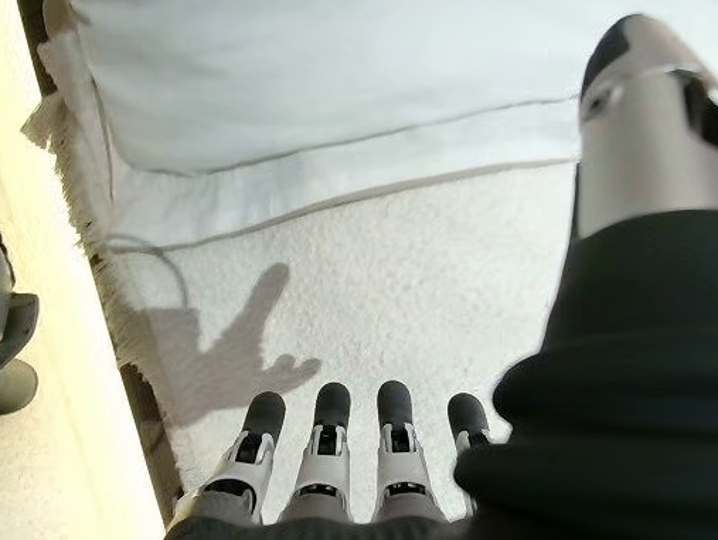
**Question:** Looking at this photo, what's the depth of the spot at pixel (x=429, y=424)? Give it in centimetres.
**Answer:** Roughly 29.1 centimetres.

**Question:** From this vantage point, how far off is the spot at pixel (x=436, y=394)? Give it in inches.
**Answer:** The spot at pixel (x=436, y=394) sits about 11.7 inches away.

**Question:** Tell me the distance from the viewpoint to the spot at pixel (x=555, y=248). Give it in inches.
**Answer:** 12.8 inches, roughly.

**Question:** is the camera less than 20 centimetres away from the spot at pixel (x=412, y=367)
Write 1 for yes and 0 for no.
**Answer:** 0

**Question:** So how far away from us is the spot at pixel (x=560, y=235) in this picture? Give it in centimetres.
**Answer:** It's about 32.8 centimetres away.

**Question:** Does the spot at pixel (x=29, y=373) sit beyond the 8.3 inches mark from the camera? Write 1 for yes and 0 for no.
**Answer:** 1

